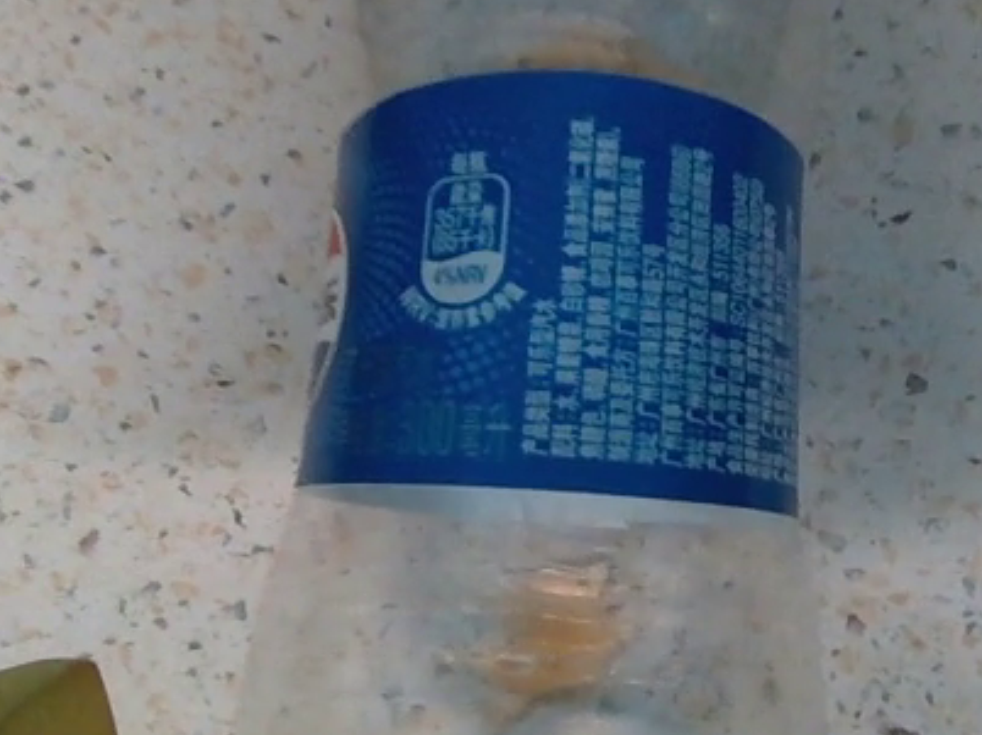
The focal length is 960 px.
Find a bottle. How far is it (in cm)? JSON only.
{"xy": [528, 709], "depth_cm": 10.3}
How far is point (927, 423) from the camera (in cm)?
14.0
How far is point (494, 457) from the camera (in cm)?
9.3
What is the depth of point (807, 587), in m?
0.136
